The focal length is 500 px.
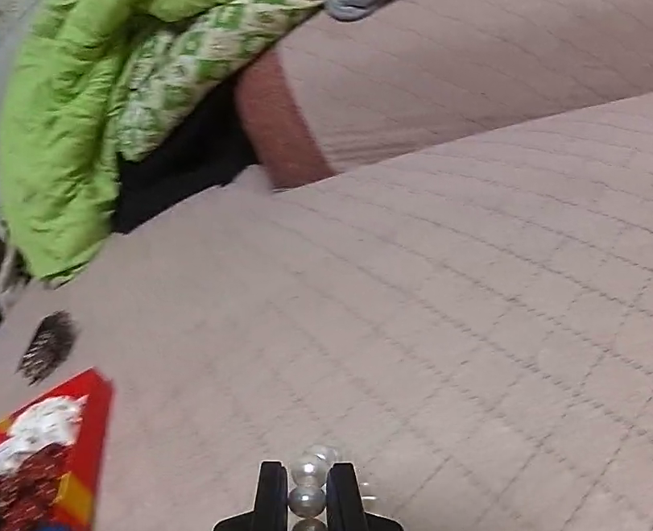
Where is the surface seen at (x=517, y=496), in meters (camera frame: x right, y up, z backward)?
(0.087, -0.100, -0.191)

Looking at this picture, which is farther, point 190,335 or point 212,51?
point 212,51

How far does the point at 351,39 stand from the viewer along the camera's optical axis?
1.736ft

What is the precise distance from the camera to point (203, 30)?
57.0 cm

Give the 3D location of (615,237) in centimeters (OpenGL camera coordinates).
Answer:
(19.2, 2.6, -29.0)

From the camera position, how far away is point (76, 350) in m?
0.51

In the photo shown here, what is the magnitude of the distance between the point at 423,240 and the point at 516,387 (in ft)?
0.53

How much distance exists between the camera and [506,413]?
9.06 inches

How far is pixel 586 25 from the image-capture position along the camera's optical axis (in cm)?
43.7

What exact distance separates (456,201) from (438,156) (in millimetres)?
107

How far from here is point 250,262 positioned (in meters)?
0.48

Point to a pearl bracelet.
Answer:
(310, 517)

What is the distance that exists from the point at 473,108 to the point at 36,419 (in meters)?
0.54

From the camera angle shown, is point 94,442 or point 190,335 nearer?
point 94,442

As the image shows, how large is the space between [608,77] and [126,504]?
60.6cm

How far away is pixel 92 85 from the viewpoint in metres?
0.65

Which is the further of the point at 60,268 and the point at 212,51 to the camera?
the point at 60,268

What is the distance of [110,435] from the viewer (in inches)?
13.94
